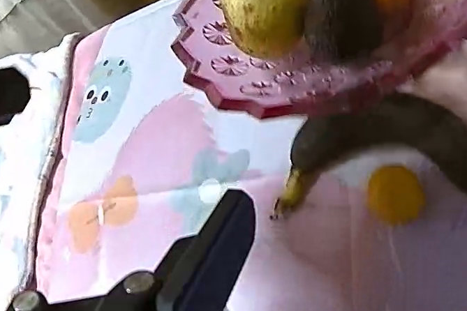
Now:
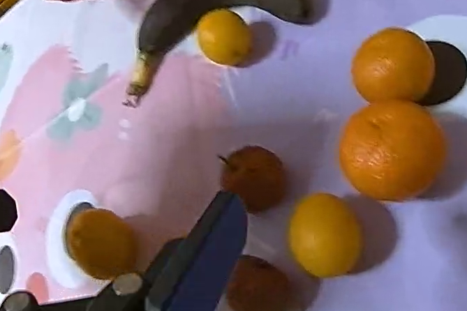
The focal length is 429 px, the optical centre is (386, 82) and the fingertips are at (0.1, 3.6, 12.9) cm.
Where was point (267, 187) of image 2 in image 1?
out of view
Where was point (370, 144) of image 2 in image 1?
out of view
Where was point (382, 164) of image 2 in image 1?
out of view
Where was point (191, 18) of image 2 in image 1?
[354, 143]
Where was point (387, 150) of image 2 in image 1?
out of view
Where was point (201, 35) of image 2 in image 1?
[371, 187]
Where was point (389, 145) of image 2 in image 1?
out of view
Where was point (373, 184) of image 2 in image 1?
out of view
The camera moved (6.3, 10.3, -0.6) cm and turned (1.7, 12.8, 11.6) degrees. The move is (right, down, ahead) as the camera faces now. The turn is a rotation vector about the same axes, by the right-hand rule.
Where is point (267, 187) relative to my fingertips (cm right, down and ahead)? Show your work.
Match in image 1: out of view, so can't triangulate
Depth by eye ≈ 18.9 cm
Right of the camera ≈ -5.5 cm
Down from the camera ≈ 4.9 cm
From the fingertips = (right, down, depth) - fingertips = (-5.5, 4.9, 18.9) - (0.1, 3.6, 12.9) = (-5.6, 1.3, 6.0) cm
Would the fingertips close on that exact spot? no
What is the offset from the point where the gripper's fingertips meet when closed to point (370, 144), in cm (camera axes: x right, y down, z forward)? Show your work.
Match in image 1: out of view, so can't triangulate
Depth by eye ≈ 16.7 cm
Right of the camera = (x - centre x) · depth / focal length = (370 - 386) · 16.7 / 429 = -0.6 cm
Down from the camera = (y - centre y) · depth / focal length = (144 - 82) · 16.7 / 429 = 2.4 cm
From the fingertips = (right, down, depth) - fingertips = (-0.6, 2.4, 16.7) - (0.1, 3.6, 12.9) = (-0.7, -1.2, 3.8) cm
Would the fingertips close on that exact spot? no
